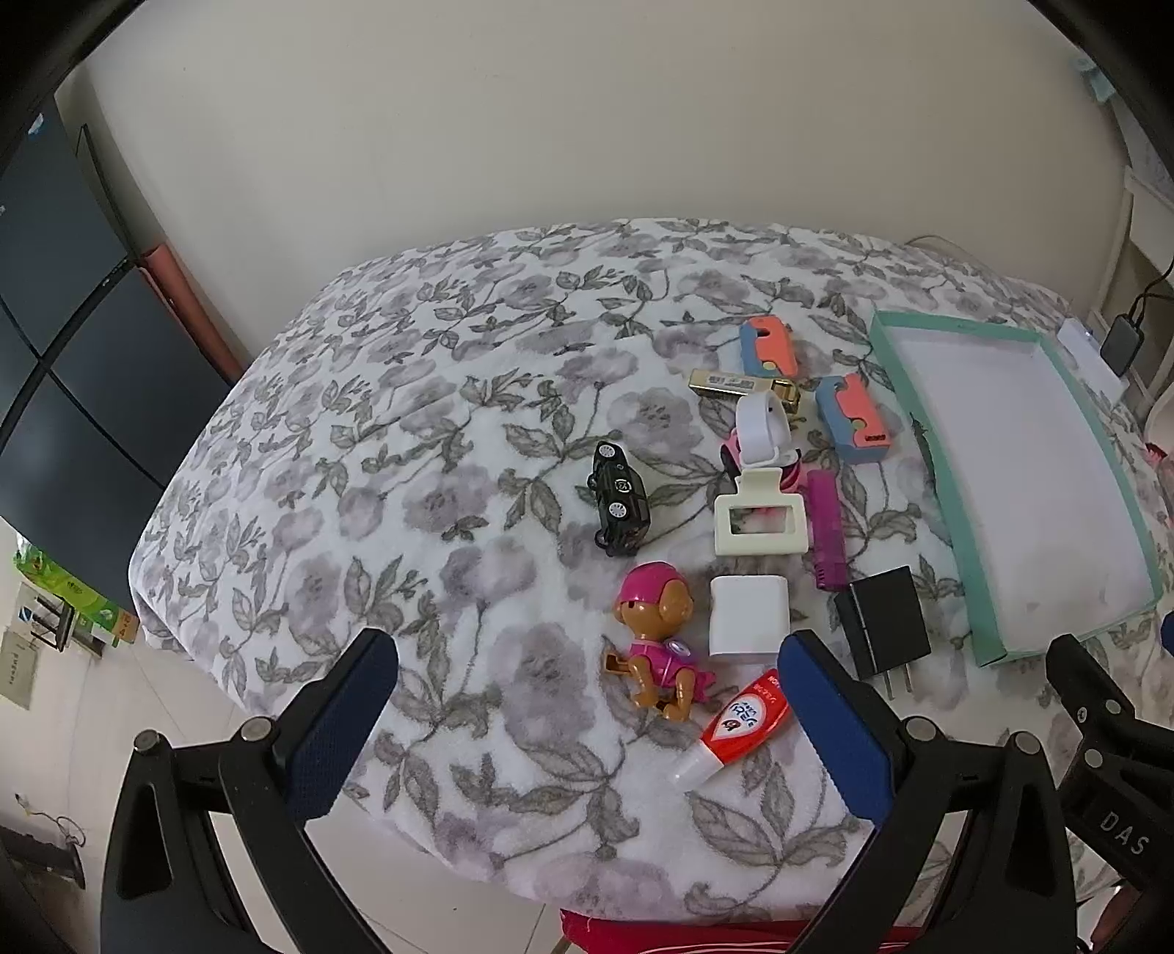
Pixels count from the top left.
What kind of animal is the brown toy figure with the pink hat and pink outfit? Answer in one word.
Dog
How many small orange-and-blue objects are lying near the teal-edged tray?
There are two.
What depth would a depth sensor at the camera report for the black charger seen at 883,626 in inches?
7.4
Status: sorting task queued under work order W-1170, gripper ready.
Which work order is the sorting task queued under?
The sorting task is queued under work order W-1170.
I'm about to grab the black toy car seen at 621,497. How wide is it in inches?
1.2
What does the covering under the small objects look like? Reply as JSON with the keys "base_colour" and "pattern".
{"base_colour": "white", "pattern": "grey flowers and leaves"}
